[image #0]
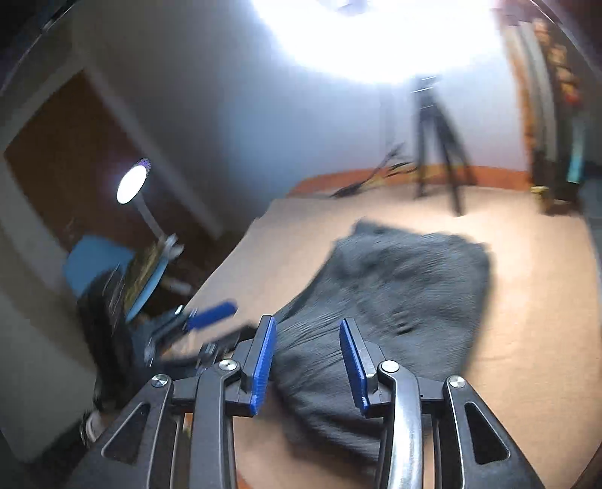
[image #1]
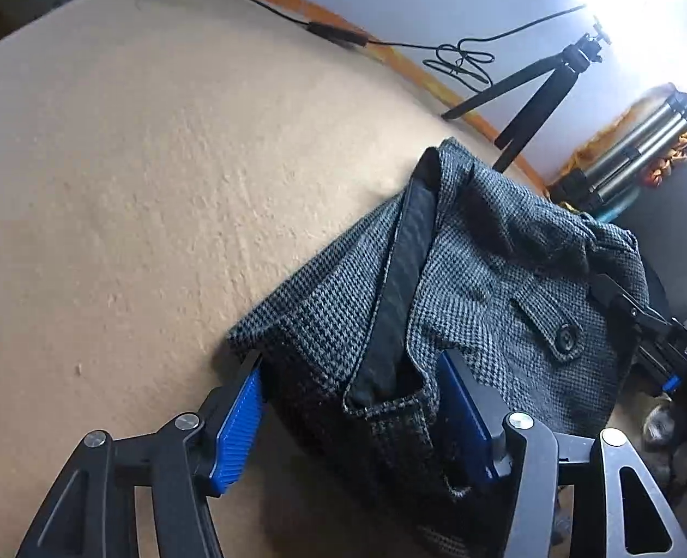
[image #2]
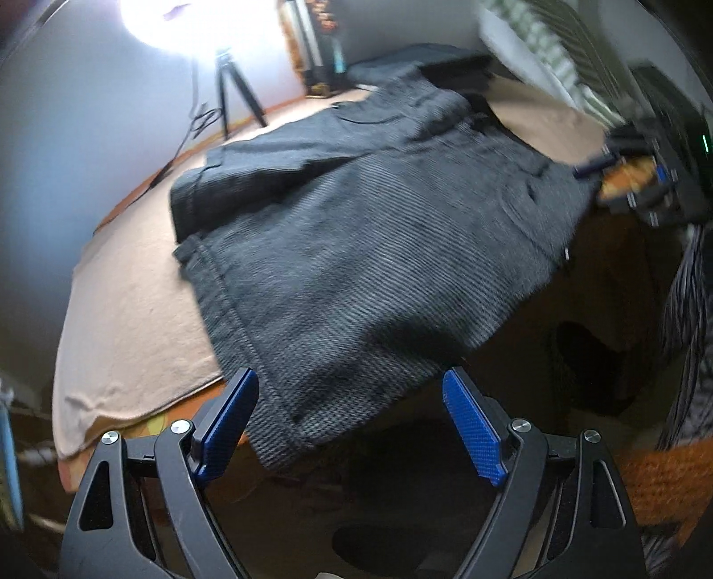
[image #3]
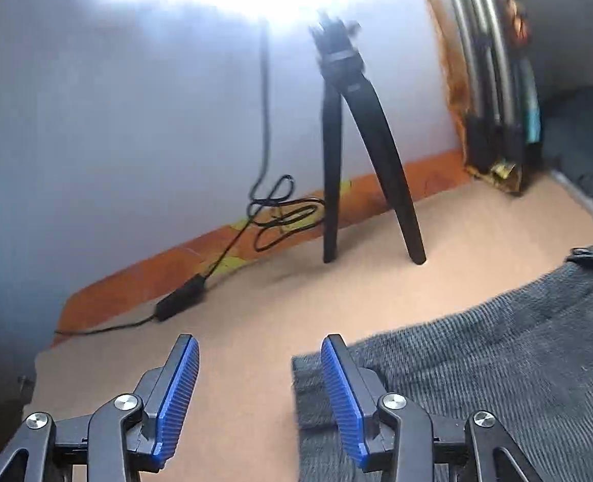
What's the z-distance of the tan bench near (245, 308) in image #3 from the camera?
261mm
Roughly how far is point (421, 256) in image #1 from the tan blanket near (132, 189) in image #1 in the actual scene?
148mm
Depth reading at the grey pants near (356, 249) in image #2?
183mm
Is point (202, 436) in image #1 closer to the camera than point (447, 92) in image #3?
yes
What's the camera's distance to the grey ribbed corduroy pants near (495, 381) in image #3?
137mm
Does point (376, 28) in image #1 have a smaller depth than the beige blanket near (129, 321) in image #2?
no
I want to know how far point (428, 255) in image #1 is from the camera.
161mm
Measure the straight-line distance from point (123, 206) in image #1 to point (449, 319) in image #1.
161mm
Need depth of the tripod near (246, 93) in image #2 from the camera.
343mm
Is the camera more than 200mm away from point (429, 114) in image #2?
yes
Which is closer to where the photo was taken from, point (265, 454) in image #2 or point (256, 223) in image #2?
point (265, 454) in image #2
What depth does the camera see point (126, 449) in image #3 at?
53mm
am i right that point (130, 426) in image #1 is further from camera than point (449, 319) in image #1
no
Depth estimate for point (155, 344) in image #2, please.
186mm
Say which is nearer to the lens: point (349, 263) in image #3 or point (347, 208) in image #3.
point (349, 263) in image #3
